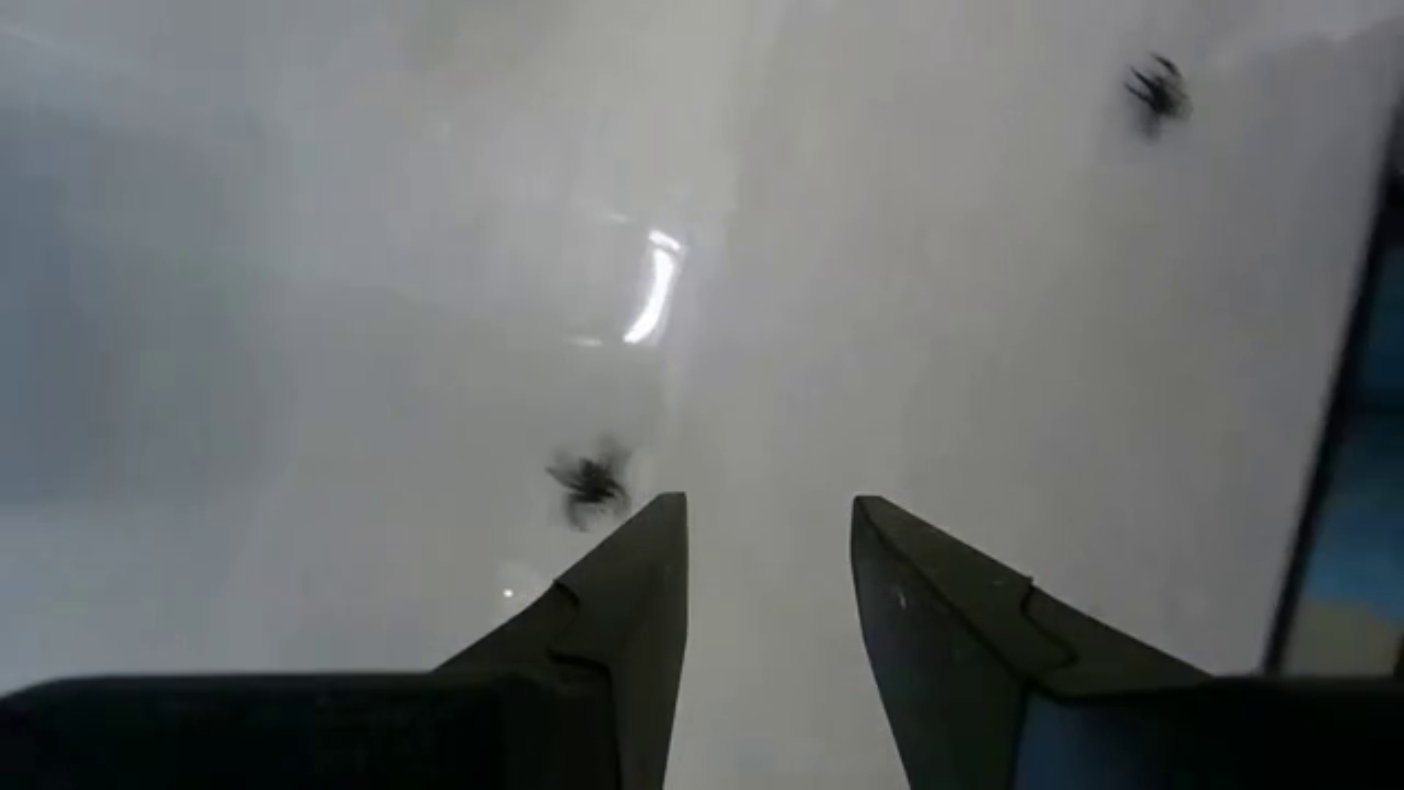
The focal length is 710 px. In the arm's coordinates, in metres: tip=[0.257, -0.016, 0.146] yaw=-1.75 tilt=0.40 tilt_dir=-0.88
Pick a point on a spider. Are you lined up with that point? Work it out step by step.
Spider: at (586, 475)
Where the gripper would land: (626, 435)
Gap right in the picture ≈ -0.015 m
Gap up in the picture ≈ -0.013 m
Picture right, in the arm's axes = (cos(yaw), sin(yaw)) = (cos(-1.75), sin(-1.75)) = (-0.178, -0.984)
Picture up, in the arm's axes = (-sin(yaw), cos(yaw)) = (0.984, -0.178)
Move = gap right · picture right + gap up · picture up = -0.015 · (-0.178, -0.984) + (-0.013) · (0.984, -0.178) = (-0.010, 0.017) m
Goal = tip + move = (0.257, -0.016) + (-0.010, 0.017) = (0.247, 0.001) m
Length of the move = √((-0.010)² + 0.017²) = 0.01972 m
Lined up (within 0.02 m)? 0.01972 < 0.02, so yes
